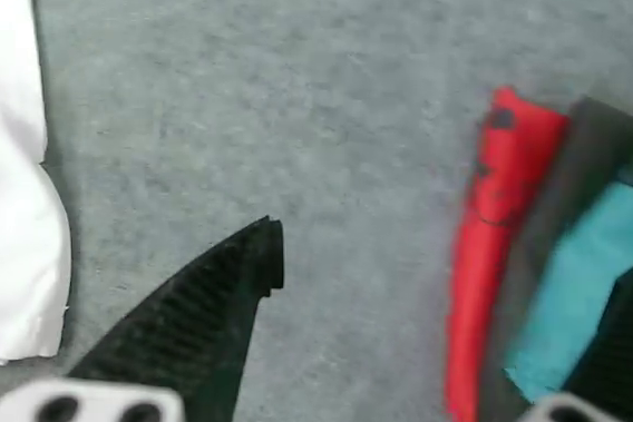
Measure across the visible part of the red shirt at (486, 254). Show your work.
True size ≈ 13.6 cm
Edge pixels: (445, 398), (531, 103)
Apparent size = √((531 − 445)² + (398 − 103)²) = 307 px
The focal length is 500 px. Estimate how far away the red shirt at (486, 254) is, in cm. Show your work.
Distance from the camera = focal length × true size / apparent size = 500 × 13.6 / 307 = 22.1 cm
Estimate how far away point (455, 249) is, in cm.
23.7
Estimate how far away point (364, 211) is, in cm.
23.7
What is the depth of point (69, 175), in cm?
23.9
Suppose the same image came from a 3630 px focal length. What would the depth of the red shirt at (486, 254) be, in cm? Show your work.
Distance from the camera = focal length × true size / apparent size = 3630 × 13.6 / 307 = 160.8 cm
